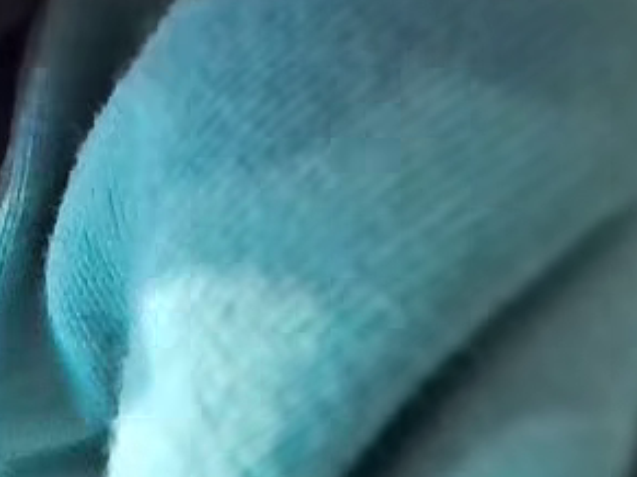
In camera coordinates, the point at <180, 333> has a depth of 51 mm.
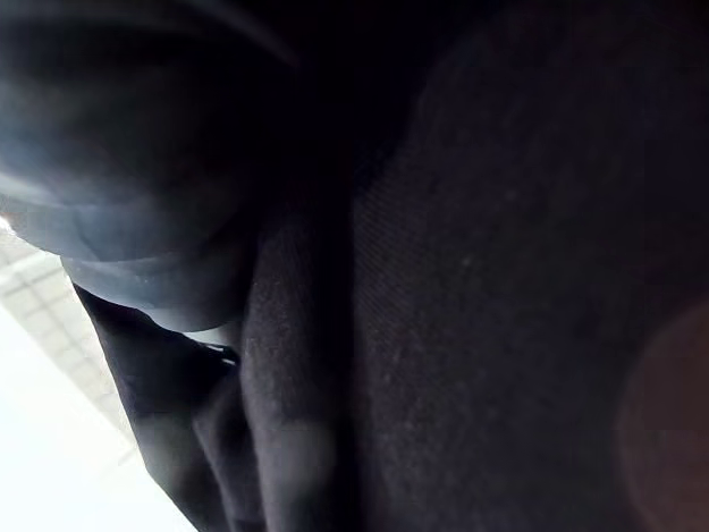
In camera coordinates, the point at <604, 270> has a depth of 37 mm.
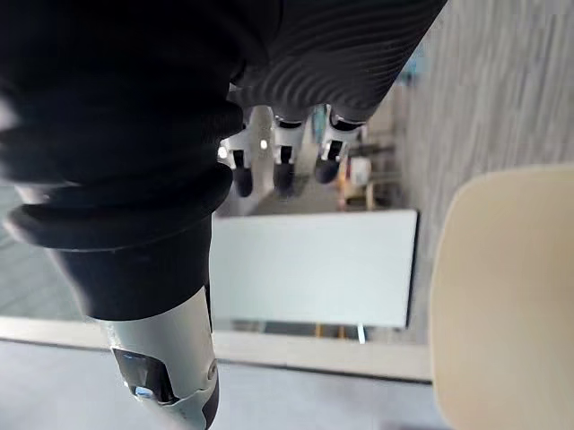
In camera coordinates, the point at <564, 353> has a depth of 326 mm.
